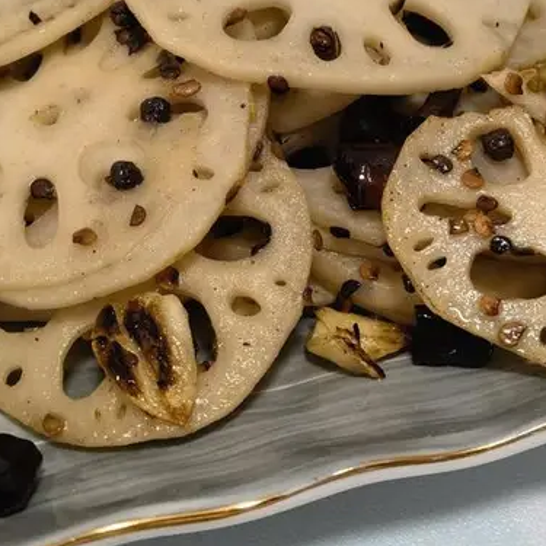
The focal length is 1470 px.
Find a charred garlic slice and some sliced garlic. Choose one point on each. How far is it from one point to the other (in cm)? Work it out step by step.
Charred garlic slice: pixel (354, 341), depth: about 23.2 cm
Sliced garlic: pixel (149, 354), depth: about 22.3 cm
Offset in the image plane: about 3.1 cm
Depth offset = 23.2 - 22.3 = 0.9 cm
Distance = sqrt(offset in the image plane^2 + depth offset^2) = sqrt(3.1^2 + 0.9^2) = 3.2 cm
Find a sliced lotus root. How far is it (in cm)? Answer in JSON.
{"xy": [341, 5], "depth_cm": 24.6}
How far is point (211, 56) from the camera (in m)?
0.236
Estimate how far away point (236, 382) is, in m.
0.224
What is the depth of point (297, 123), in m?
0.251
